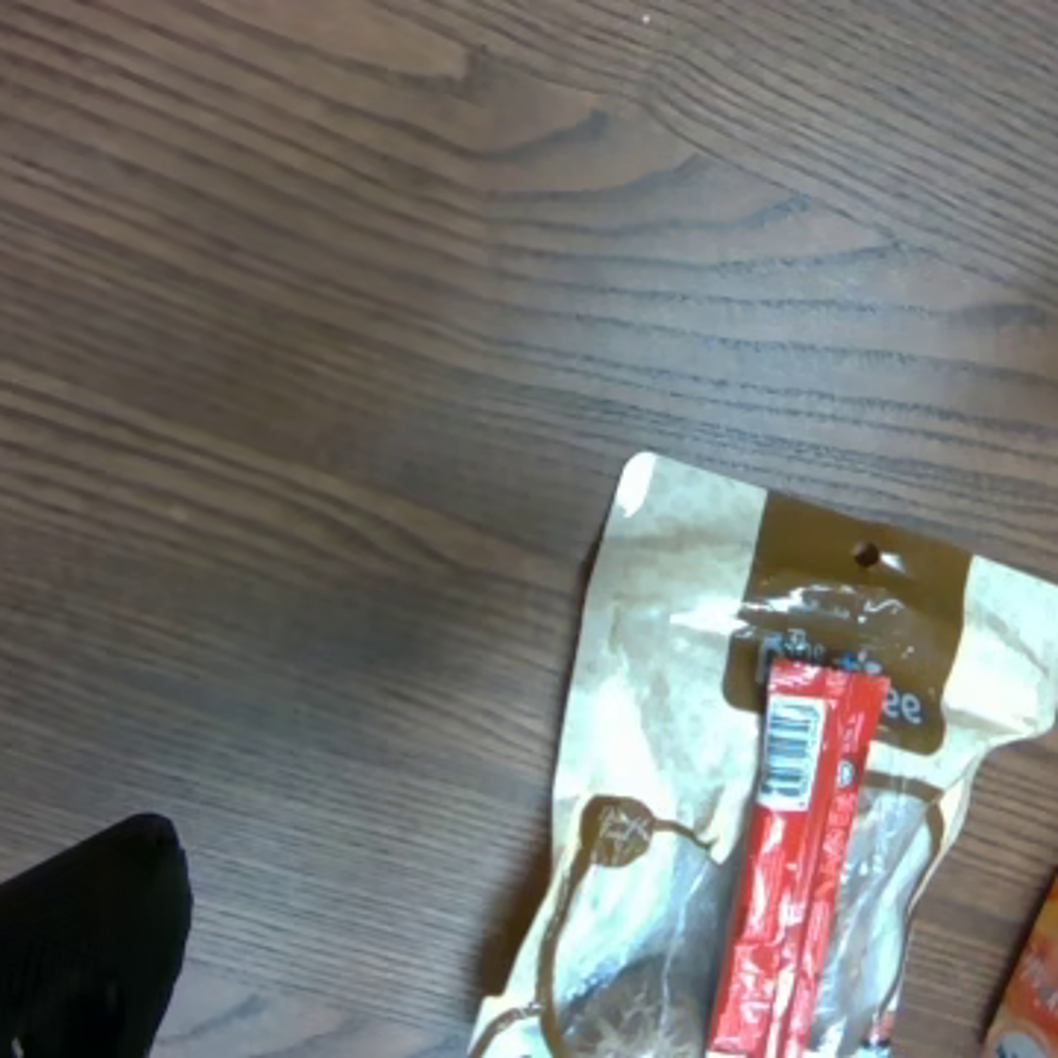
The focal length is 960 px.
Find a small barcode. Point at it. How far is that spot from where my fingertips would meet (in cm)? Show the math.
Where the fingertips would meet: at (665, 869), depth ≈ 9.5 cm
Small barcode: at (792, 745), depth ≈ 26.4 cm
Forward = object depth - fingertip depth = 26.4 - 9.5 = 16.9 cm
Right of the fingertips ≈ 3.3 cm
Down from the fingertips ≈ 2.5 cm
Straight-line distance = √(forward² + right² + down²) = √(16.9² + 3.3² + 2.5²) = 17.4 cm
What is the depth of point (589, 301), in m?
0.271
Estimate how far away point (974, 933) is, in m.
0.329
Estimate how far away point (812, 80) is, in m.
0.271
